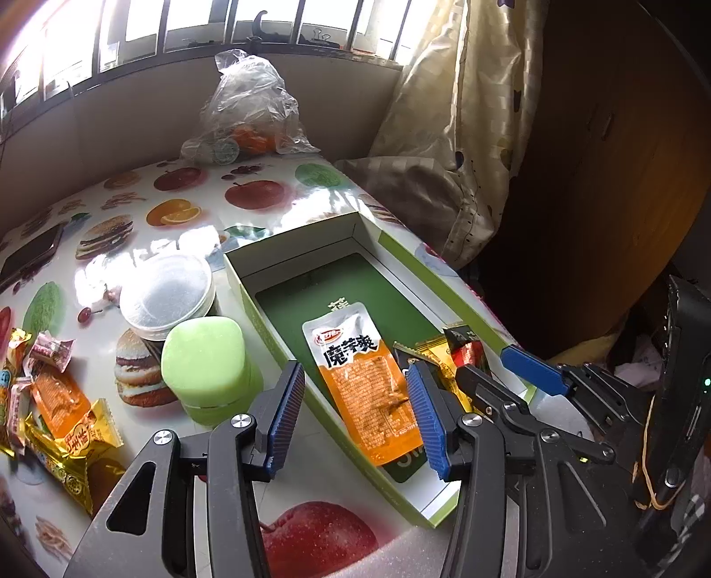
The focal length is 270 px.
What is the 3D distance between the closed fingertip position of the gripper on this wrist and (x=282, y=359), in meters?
0.06

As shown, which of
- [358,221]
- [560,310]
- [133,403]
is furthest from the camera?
[560,310]

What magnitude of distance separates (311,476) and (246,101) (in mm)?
472

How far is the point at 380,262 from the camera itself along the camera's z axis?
0.28 meters

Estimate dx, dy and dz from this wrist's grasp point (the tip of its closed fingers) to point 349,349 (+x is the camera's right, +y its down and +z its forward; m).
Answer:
(-0.003, 0.002, 0.067)

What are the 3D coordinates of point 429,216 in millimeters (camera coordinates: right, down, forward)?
(173, -188, 590)

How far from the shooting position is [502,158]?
0.50m

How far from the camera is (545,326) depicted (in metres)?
0.76

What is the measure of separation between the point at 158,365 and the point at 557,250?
0.94 meters

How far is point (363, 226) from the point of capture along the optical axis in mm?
281

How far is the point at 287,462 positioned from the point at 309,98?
2.154 feet

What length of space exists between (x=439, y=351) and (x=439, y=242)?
1.451ft

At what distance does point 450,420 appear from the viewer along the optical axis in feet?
0.26

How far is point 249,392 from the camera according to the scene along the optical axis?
0.13 metres

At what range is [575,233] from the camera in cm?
58.2

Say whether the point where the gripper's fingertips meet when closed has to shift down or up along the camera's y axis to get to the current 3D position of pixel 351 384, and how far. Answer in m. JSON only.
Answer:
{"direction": "down", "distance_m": 0.024}

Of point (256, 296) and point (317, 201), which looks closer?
point (256, 296)

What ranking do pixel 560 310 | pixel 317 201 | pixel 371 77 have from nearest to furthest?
pixel 317 201, pixel 371 77, pixel 560 310

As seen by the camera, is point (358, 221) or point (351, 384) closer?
point (351, 384)

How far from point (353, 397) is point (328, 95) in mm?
635

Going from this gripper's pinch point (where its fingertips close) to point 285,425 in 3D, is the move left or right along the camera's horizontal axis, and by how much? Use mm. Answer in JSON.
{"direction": "left", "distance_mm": 23}

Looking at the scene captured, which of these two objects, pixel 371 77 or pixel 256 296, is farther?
pixel 371 77

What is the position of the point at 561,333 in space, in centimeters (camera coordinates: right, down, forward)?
(69.1, 11.4, 71.0)

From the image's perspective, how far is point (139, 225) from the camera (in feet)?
0.85

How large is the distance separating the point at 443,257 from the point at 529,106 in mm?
429

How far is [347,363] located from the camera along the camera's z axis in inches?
7.54

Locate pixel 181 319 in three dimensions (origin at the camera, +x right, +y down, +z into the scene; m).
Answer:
(-0.098, 0.012, 0.134)
